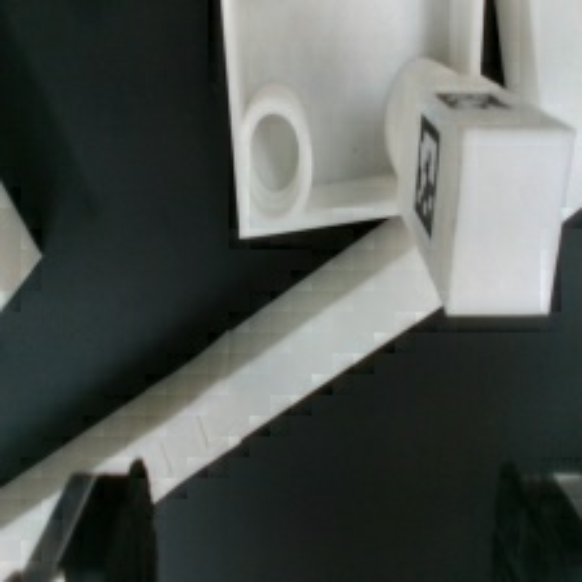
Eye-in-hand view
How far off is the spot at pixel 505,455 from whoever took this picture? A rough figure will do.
Roughly 24 centimeters.
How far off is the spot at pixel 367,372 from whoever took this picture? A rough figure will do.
Roughly 23 centimeters.
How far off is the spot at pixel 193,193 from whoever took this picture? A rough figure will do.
Roughly 20 centimeters.
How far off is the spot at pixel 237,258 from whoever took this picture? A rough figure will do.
Roughly 21 centimeters.
